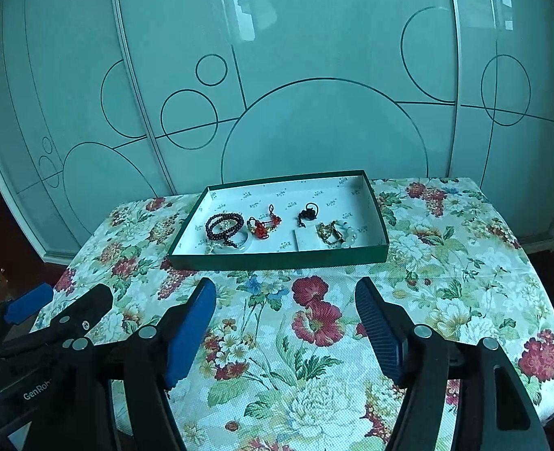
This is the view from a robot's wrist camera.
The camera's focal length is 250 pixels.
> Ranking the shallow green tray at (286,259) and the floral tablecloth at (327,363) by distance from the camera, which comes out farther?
shallow green tray
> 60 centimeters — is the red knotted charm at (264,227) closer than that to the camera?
Yes
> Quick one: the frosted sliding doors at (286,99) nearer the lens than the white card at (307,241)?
No
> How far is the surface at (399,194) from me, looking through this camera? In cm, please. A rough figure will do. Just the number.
44
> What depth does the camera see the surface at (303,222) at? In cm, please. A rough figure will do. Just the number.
43
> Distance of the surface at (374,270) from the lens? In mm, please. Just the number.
320
